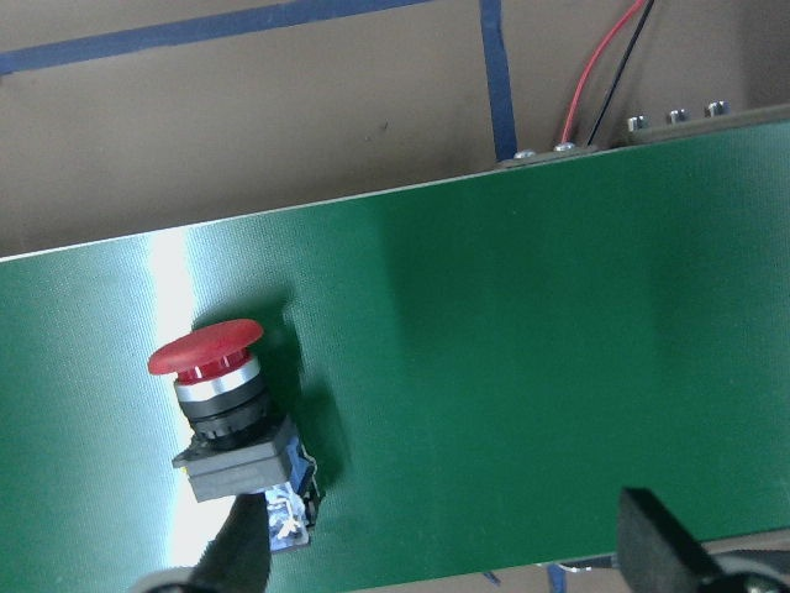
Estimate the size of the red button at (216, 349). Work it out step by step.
Real size ≈ 3.7 cm
Edge pixels: (150, 372), (260, 335)
Apparent size = √((260 - 150)² + (372 - 335)²) = 116 px
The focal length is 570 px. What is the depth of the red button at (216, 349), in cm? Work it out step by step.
Depth = focal length · real size / apparent size = 570 · 3.7 / 116 = 18.2 cm
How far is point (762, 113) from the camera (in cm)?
20.0
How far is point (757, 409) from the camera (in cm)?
21.3
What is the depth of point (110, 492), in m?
0.224
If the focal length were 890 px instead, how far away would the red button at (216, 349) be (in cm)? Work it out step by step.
Depth = focal length · real size / apparent size = 890 · 3.7 / 116 = 28.4 cm
